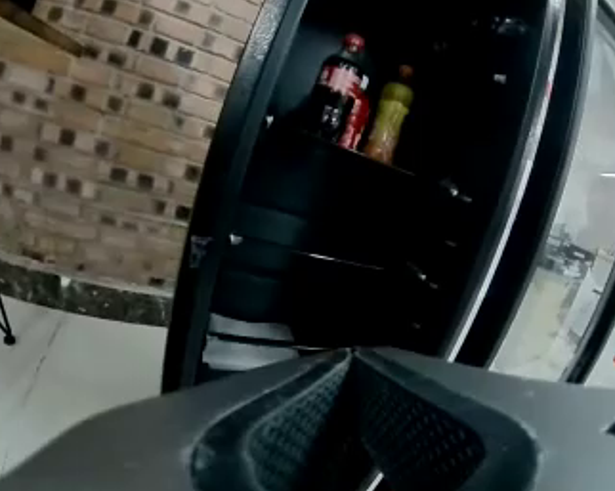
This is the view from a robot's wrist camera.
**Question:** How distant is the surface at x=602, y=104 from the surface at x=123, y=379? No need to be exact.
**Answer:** 1146 mm.

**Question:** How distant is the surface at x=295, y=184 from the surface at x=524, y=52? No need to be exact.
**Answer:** 467 mm.

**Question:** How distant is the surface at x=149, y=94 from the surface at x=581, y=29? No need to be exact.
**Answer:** 909 mm.

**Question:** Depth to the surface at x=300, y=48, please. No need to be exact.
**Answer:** 468 mm.

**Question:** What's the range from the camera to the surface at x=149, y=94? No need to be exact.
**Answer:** 652 mm.

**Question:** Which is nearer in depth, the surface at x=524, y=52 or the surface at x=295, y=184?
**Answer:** The surface at x=524, y=52.

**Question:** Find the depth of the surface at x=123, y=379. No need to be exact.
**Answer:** 659 mm.

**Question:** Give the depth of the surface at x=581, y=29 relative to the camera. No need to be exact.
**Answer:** 218 mm.

